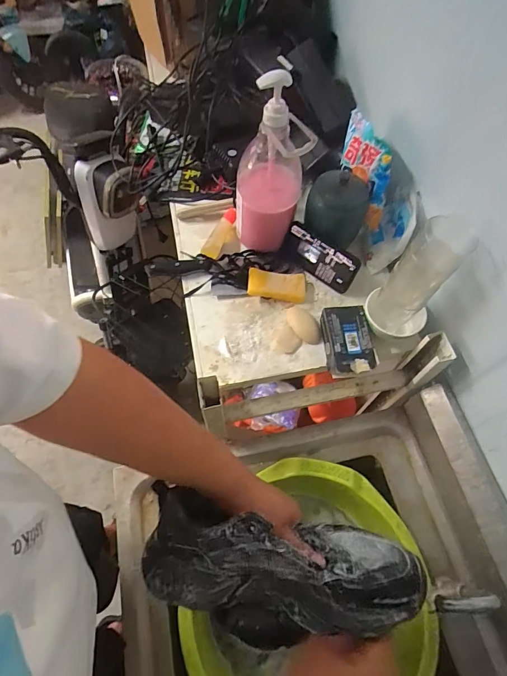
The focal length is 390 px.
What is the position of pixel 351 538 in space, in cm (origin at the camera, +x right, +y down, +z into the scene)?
(11.0, 22.6, 43.5)

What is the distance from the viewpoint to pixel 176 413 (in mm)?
417

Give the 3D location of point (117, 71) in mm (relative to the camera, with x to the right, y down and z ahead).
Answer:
(-734, -1434, 2076)

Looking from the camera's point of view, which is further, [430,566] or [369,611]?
[430,566]

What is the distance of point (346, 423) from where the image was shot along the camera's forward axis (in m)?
0.732

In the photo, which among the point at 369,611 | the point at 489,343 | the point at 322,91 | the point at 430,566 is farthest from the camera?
the point at 322,91

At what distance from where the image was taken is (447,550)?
64.6 cm

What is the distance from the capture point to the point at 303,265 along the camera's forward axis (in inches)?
28.84

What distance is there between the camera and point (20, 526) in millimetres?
284

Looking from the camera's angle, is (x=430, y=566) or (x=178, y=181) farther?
(x=178, y=181)

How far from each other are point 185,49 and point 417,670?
4.058 feet

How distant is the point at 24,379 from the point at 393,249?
60.9 centimetres

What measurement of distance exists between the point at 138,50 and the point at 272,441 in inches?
81.62

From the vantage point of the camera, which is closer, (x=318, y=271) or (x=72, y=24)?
(x=318, y=271)

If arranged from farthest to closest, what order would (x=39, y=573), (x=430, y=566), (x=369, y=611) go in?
(x=430, y=566), (x=369, y=611), (x=39, y=573)

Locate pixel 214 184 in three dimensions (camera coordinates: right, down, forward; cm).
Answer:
(-8.2, -32.4, 81.6)

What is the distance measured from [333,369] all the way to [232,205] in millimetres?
391

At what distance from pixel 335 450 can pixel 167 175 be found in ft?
2.158

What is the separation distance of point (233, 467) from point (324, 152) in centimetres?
60.3

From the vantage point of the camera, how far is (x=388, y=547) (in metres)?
0.413

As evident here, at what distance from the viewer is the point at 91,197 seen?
2.962 ft

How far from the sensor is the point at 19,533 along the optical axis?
0.926 ft

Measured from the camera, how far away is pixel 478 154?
74.0cm
